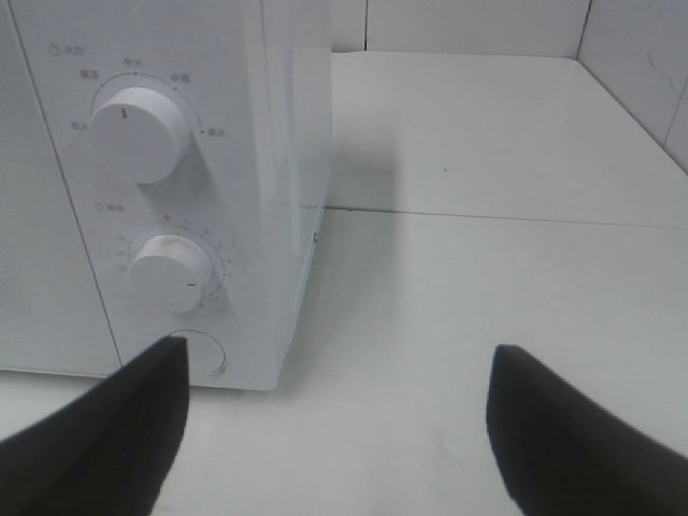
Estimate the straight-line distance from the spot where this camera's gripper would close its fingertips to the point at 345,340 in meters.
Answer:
0.27

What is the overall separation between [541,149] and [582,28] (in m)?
0.47

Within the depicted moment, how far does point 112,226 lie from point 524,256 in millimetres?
352

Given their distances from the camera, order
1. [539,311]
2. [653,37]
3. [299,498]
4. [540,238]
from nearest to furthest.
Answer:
[299,498]
[539,311]
[540,238]
[653,37]

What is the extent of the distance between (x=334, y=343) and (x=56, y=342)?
0.18m

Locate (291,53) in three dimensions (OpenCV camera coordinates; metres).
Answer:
(-0.030, -0.105, 0.305)

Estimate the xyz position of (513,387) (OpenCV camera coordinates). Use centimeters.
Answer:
(3.4, 3.0, 10.8)

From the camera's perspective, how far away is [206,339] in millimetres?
305

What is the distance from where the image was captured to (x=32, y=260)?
0.29 meters

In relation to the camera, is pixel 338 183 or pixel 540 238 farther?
pixel 338 183

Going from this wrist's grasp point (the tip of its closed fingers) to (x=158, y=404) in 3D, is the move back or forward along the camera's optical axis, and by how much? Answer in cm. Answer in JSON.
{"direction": "back", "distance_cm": 2.2}

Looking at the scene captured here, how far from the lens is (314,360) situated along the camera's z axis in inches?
14.65

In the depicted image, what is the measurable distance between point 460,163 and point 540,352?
1.036 ft

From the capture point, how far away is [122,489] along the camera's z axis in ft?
0.28

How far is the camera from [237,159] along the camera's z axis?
24.2cm

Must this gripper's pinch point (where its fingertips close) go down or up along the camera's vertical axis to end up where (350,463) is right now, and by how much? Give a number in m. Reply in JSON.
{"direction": "down", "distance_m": 0.096}

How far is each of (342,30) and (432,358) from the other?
0.82 m

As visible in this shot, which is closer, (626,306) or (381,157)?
(626,306)

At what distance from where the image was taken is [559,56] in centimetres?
105.2

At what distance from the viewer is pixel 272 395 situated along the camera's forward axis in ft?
1.14

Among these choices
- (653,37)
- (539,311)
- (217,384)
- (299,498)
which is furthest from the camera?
(653,37)

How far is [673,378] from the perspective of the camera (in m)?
0.36

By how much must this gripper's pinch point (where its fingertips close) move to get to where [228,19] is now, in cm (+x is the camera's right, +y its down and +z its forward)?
(-4.5, -11.6, 9.0)

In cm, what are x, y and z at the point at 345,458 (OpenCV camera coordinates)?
(0.1, 12.5, 30.7)

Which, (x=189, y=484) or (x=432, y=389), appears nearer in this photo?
(x=189, y=484)

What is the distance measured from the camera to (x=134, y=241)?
271mm

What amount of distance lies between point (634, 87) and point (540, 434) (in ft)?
2.73
